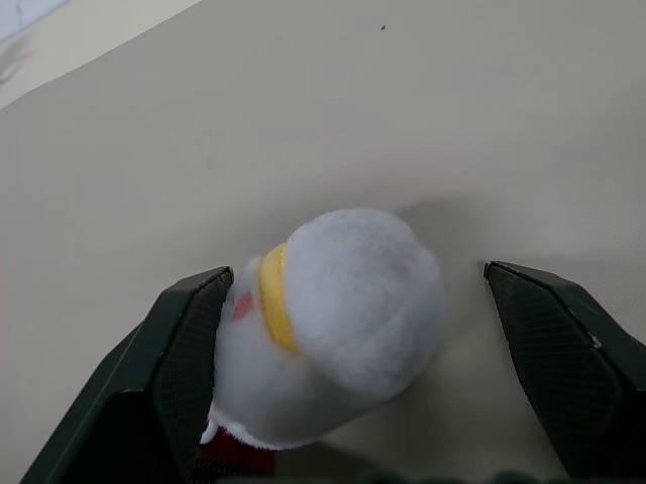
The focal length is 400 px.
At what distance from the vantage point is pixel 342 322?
0.239 ft

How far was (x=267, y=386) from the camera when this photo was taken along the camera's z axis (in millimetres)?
79

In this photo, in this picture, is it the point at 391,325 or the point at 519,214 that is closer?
the point at 391,325

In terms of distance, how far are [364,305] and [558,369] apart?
38 mm

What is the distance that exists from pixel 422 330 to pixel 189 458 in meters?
0.048

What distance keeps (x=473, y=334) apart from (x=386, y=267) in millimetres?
34

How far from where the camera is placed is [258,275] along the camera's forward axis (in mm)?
85

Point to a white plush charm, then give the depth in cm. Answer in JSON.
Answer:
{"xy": [333, 323], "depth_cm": 7.3}

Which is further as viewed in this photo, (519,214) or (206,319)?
(519,214)

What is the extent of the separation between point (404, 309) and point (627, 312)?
56mm

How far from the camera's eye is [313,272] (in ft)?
0.262

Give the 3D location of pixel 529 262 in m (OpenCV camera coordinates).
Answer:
(0.052, 0.005, 0.097)

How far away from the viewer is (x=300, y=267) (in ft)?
0.271

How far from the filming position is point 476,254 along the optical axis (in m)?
0.102

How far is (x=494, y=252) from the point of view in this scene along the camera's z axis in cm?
10.1

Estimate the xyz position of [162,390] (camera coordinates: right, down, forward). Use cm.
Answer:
(-2.4, 2.3, 6.1)

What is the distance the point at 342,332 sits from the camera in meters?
0.073
